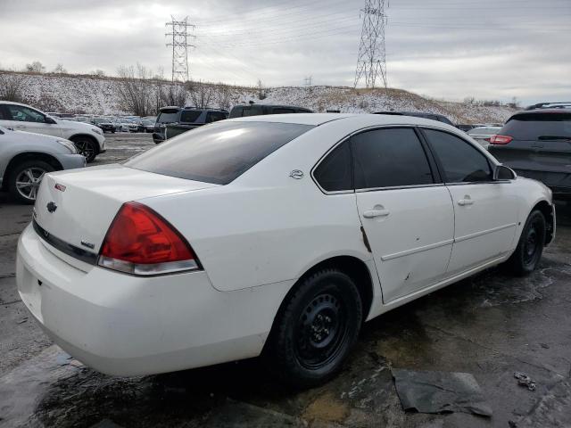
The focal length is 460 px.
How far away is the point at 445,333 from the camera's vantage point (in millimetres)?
3348

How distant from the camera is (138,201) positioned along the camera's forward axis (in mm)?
2045

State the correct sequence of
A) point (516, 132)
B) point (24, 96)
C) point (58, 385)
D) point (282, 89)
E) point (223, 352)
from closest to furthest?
point (223, 352) < point (58, 385) < point (516, 132) < point (24, 96) < point (282, 89)

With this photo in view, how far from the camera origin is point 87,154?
41.3 feet

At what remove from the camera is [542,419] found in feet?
7.83

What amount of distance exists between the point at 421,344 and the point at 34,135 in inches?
276

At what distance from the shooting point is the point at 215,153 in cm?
273

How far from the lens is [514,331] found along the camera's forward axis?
11.3ft

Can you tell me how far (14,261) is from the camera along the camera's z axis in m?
4.66

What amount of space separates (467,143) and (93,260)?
3130 millimetres

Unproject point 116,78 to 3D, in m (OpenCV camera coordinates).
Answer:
(-25.42, -20.32, 68.50)

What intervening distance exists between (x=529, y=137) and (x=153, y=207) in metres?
6.49

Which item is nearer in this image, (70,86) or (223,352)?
(223,352)

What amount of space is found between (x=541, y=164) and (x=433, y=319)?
14.0ft

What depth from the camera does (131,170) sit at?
280 centimetres

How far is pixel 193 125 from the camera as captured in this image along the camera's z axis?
15406mm

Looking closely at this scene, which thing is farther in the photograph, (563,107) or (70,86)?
(70,86)

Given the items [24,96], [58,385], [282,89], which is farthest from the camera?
[282,89]

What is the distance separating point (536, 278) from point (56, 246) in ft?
14.4

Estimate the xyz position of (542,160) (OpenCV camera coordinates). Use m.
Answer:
(3.74, -0.78, 6.62)

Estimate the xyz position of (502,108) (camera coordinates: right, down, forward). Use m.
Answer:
(37.13, -18.07, 77.88)

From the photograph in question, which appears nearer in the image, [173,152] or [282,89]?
[173,152]

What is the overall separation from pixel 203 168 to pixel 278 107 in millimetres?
11658
